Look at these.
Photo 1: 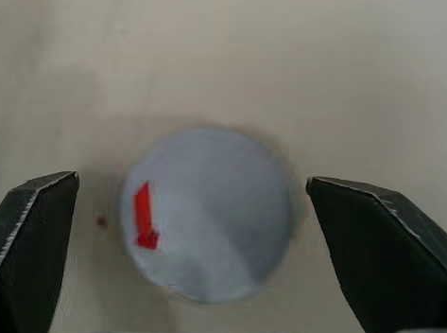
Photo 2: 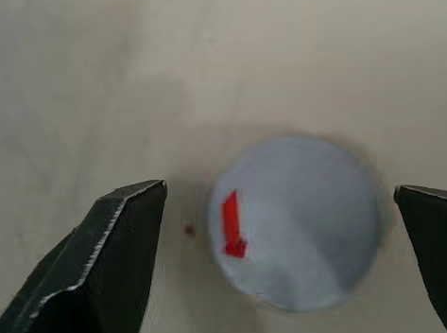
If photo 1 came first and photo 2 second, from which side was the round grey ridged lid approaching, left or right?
left
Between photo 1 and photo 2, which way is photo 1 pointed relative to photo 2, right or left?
right
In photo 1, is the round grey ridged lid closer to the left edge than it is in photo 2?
yes
